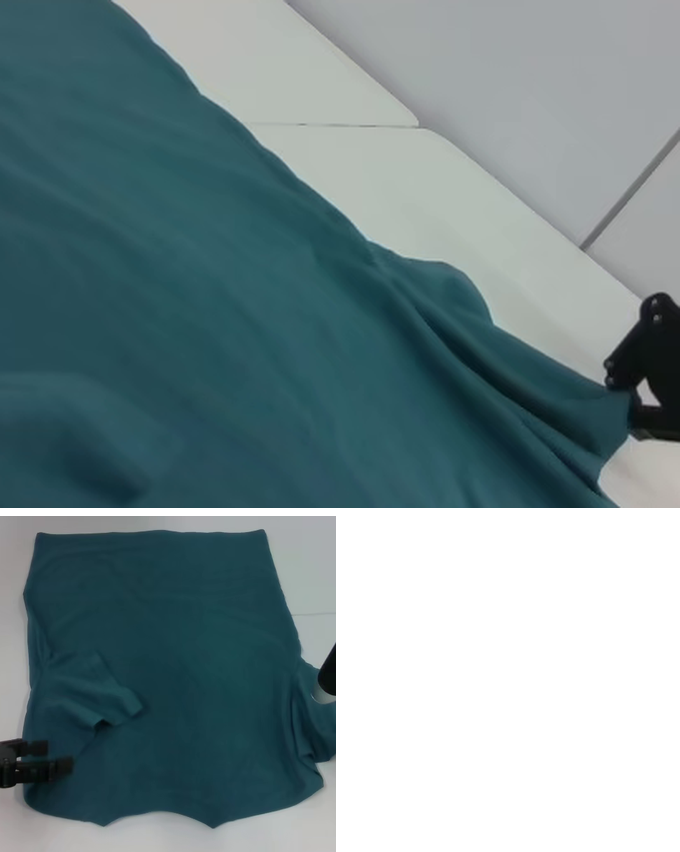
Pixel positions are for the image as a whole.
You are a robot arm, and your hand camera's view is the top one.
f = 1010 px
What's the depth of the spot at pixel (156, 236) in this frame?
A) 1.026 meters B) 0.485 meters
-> B)
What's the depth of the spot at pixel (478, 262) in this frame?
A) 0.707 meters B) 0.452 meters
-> A)
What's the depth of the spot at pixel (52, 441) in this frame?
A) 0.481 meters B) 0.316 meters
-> B)
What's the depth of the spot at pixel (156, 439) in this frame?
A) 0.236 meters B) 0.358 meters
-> B)
